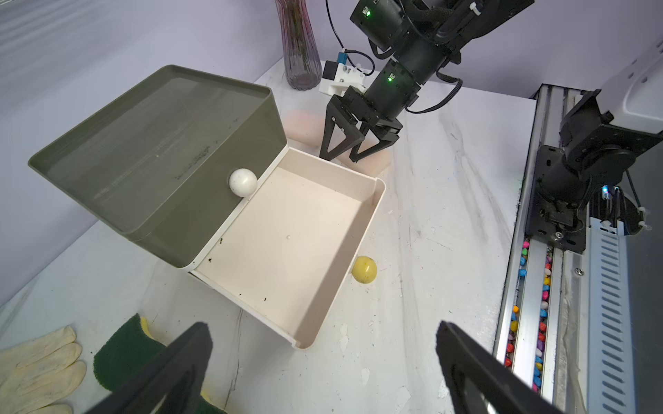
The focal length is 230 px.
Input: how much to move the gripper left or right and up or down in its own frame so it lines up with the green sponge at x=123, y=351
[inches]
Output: 11.0 inches left, 9.0 inches down
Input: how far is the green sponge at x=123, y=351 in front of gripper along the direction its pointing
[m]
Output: 0.139 meters
